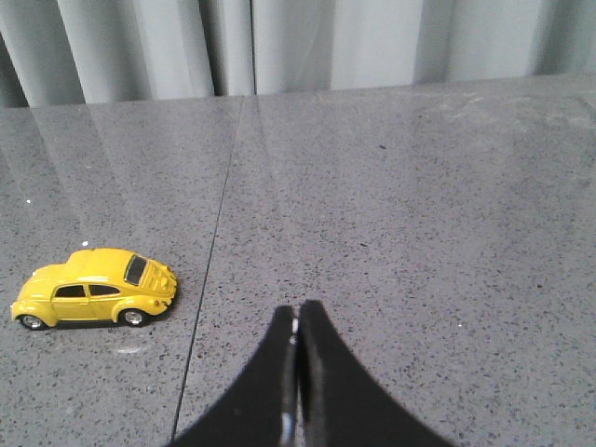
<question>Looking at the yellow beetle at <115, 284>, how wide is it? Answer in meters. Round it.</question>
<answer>0.05 m</answer>
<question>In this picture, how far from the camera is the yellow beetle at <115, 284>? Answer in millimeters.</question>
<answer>298 mm</answer>
